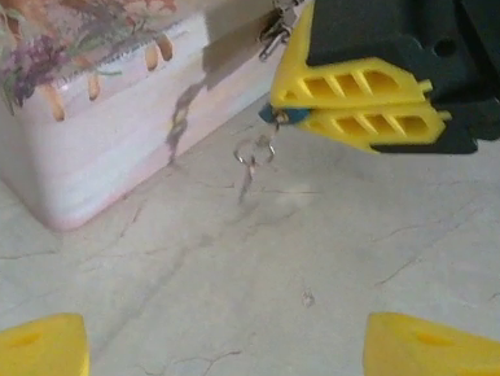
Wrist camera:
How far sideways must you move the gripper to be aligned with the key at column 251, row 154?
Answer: right by 1.5 cm
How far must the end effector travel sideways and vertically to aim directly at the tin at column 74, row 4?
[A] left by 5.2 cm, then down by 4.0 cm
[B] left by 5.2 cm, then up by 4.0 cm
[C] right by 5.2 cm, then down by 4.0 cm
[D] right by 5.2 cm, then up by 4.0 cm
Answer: [B]
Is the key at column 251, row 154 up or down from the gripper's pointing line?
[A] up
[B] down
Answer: [B]
